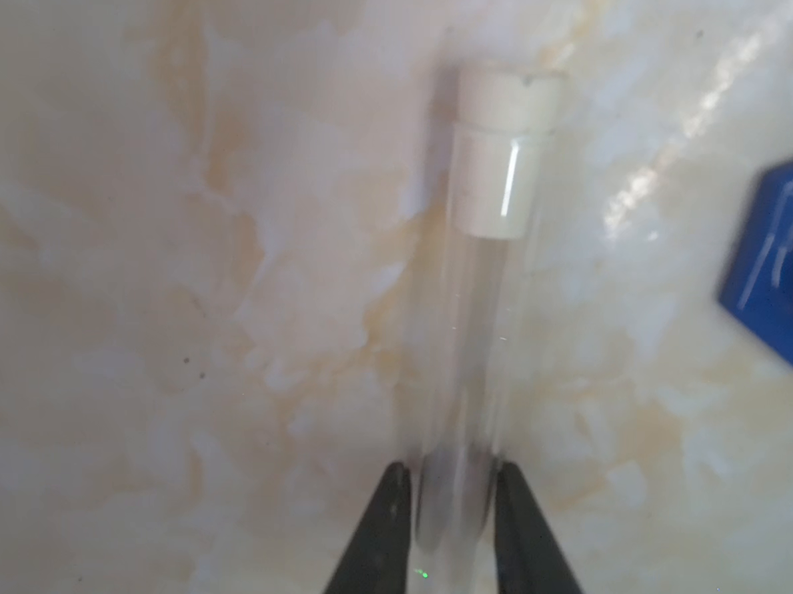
**Question:** Distance, please: fingertips to the white-capped test tube at (491, 166). Measure in mm.
**Answer:** 66 millimetres from the fingertips.

